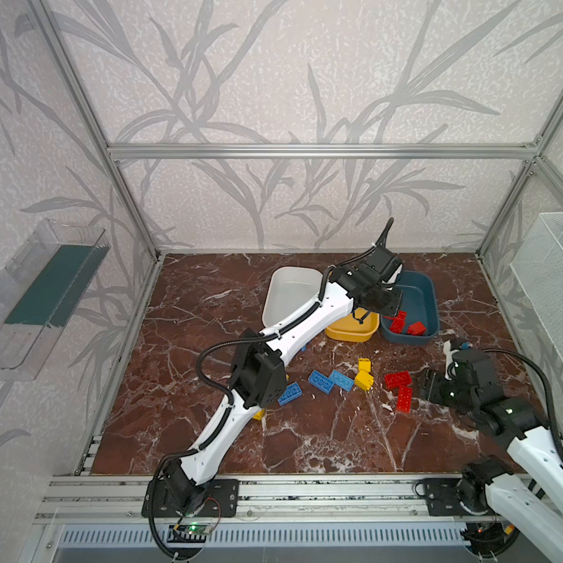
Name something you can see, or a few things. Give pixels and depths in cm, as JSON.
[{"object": "blue brick", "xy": [337, 377], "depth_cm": 93.0}, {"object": "red small brick", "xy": [417, 328], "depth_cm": 98.8}, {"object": "red brick upright", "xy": [405, 398], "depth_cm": 87.4}, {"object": "blue brick", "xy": [319, 380], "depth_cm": 90.7}, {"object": "red brick wide", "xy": [403, 378], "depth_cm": 91.0}, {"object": "yellow brick", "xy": [363, 378], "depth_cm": 90.3}]
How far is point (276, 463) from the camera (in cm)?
79.9
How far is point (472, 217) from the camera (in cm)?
117.1
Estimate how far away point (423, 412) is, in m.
0.872
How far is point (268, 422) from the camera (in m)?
0.860
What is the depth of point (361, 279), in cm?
66.9
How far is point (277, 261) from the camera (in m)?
1.208
